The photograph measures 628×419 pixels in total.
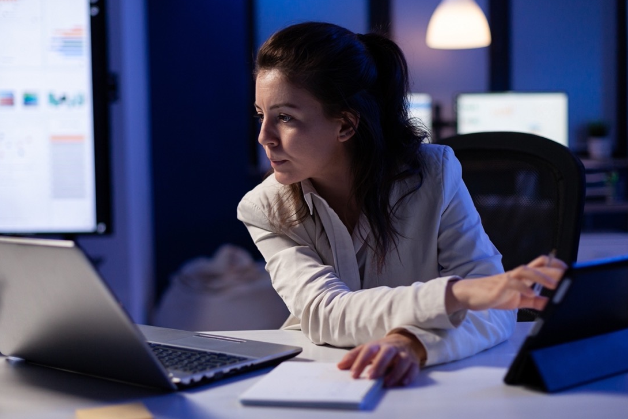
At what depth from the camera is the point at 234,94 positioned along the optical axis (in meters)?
4.14

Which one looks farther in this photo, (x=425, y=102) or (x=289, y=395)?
(x=425, y=102)

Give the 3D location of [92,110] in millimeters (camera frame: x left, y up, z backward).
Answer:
(559, 249, -1872)

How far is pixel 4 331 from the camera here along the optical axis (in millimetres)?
974

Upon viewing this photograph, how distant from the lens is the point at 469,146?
1.58 metres

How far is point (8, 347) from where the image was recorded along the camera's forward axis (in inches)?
39.5

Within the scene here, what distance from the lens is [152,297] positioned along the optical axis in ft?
13.4

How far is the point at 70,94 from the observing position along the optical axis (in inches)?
73.9

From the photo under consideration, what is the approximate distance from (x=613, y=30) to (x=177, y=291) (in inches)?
114

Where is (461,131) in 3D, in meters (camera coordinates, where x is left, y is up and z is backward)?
(-0.79, 0.42, -4.00)

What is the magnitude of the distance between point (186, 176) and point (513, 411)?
3.55 metres

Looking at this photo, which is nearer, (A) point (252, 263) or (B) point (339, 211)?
(B) point (339, 211)

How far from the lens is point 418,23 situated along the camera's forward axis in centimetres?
431

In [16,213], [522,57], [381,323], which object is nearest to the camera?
[381,323]

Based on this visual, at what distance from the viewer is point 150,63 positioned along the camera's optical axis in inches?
162

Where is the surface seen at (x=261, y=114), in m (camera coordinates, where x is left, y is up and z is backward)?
(0.09, 0.16, -1.27)

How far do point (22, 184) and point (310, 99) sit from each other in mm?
985

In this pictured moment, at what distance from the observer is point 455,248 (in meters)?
1.24

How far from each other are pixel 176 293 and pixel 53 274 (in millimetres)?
2933

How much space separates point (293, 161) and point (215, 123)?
298cm

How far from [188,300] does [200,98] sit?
46.8 inches

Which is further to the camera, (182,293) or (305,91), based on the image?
(182,293)

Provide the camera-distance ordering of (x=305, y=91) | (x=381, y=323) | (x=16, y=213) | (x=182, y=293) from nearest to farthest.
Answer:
(x=381, y=323) < (x=305, y=91) < (x=16, y=213) < (x=182, y=293)
